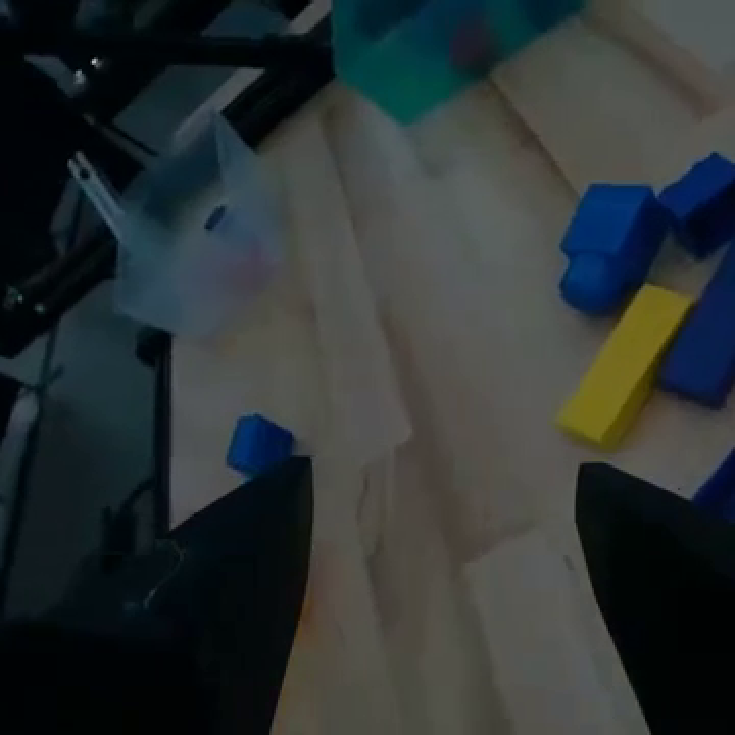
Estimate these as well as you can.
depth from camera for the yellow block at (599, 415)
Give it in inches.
11.2 in

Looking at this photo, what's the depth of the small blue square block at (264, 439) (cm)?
39.3 cm

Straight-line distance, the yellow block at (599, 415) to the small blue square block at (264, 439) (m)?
0.198 m

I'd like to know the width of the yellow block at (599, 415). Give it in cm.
2.5 cm

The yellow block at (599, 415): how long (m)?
0.075 m

